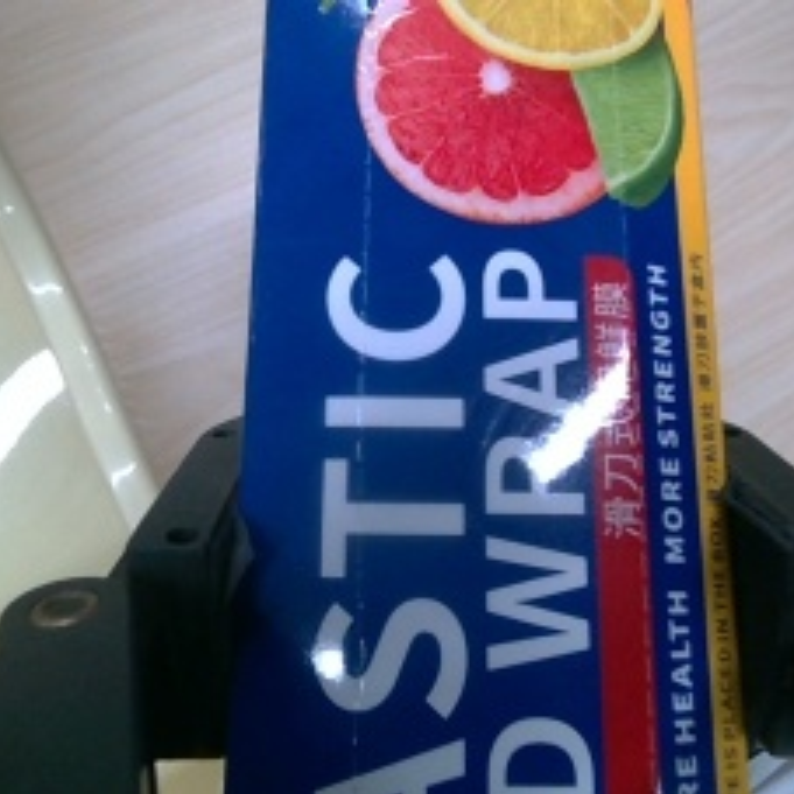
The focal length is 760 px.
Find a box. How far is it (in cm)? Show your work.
Location: (487, 687)
Opposite edges: (246, 419), (718, 419)
Span in pixels = 718 − 246 = 472 px
True span ≈ 5.3 cm
Distance from the camera = focal length × true span ÷ span in pixels = 760 × 5.3 ÷ 472 = 8.5 cm
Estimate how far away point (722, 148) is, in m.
0.393
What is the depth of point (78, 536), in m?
0.316
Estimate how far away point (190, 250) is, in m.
0.334
